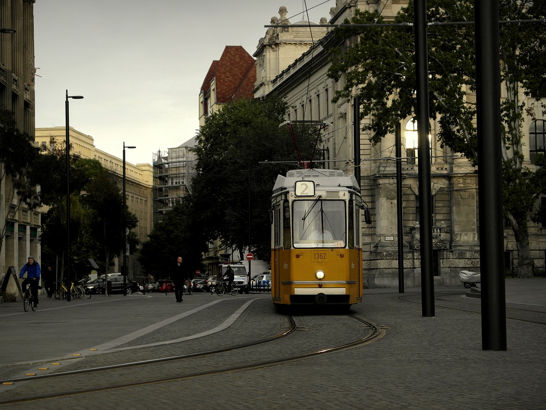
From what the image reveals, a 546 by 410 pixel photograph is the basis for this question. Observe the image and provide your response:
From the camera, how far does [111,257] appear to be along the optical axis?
67.0 m

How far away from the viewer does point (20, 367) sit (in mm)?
11270

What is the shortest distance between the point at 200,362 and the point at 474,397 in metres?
4.19

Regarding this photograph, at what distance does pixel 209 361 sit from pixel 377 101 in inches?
1150

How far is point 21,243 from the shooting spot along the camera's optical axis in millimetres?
52119

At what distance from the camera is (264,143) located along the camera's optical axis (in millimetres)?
64748

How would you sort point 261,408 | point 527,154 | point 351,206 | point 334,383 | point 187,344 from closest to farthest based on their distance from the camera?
point 261,408 → point 334,383 → point 187,344 → point 351,206 → point 527,154

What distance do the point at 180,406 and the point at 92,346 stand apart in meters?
6.32

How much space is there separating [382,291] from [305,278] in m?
26.8

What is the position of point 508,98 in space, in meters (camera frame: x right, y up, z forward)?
(10.30, 4.64, 41.02)

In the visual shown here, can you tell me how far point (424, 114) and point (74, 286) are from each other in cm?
2902

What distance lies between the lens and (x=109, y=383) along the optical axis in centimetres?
963

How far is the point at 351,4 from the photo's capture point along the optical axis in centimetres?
6230

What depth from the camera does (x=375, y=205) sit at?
61007 mm

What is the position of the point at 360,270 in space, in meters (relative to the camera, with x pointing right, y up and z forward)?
(2.13, -1.59, 22.72)

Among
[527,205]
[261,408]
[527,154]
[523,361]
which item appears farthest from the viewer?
[527,154]

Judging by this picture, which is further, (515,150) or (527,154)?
(527,154)

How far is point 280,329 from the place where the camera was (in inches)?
692

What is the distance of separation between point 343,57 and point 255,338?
83.9 feet

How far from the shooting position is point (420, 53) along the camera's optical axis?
1973 cm

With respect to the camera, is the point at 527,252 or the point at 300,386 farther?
the point at 527,252

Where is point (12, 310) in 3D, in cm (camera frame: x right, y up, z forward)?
(-843, -340, 3010)

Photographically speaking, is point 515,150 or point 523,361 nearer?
point 523,361
